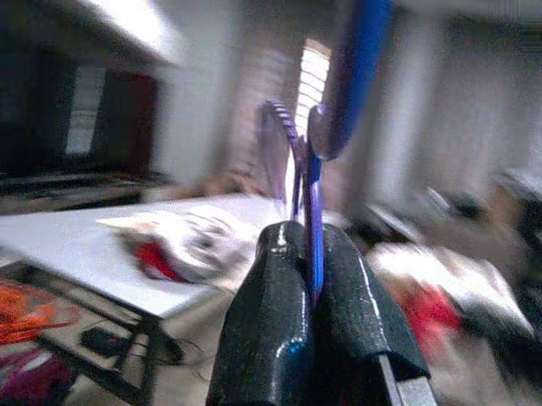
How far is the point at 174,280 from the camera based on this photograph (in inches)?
29.91

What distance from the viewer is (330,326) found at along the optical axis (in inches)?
2.41

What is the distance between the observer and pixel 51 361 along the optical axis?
1118 mm

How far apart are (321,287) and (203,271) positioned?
71.4 centimetres

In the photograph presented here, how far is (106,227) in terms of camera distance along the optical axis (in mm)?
1028

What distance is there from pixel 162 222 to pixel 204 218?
0.356 feet

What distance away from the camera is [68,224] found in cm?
99.8

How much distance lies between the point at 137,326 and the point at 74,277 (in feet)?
0.547

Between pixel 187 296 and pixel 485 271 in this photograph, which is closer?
pixel 187 296

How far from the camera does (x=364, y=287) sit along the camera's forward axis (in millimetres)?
65

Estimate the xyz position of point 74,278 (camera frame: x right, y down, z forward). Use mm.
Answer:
(-401, 156, 692)

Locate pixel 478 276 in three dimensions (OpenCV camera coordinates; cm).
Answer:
(65.1, 23.8, 108.9)

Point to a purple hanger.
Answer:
[309, 169]

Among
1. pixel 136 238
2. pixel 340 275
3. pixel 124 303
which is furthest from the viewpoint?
pixel 136 238

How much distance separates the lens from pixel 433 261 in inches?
46.98

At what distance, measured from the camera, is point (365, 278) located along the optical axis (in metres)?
0.067

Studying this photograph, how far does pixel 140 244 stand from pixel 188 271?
0.197 metres

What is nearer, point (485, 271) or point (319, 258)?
point (319, 258)
